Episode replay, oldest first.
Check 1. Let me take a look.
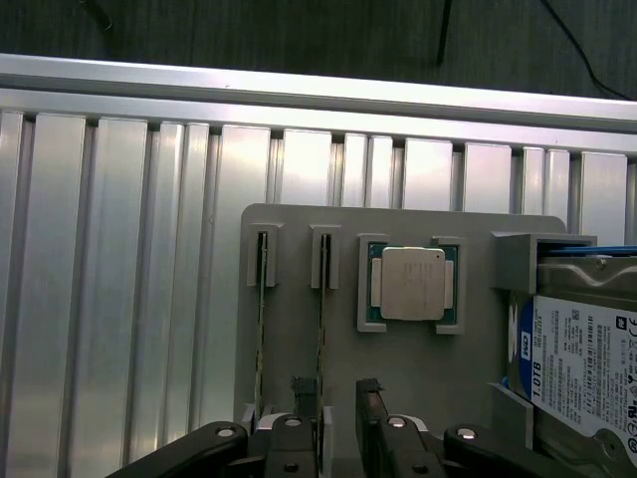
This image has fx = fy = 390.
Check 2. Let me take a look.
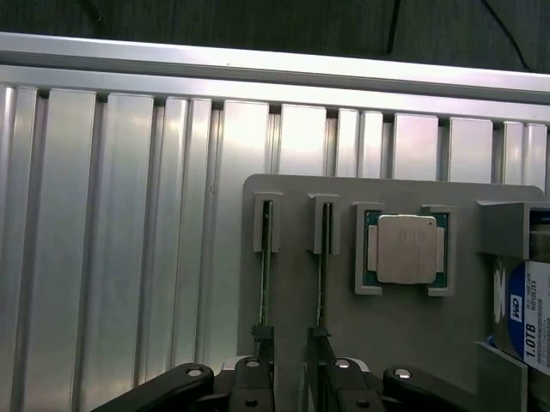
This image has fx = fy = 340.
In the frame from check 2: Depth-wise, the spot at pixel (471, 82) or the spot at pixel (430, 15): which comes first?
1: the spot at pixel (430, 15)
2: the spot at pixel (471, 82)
2
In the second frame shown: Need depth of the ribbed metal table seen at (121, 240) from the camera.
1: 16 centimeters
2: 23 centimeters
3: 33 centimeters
2
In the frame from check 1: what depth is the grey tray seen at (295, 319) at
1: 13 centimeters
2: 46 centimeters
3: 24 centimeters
3
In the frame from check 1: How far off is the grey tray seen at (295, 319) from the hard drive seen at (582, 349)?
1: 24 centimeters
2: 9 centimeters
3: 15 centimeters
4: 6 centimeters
3
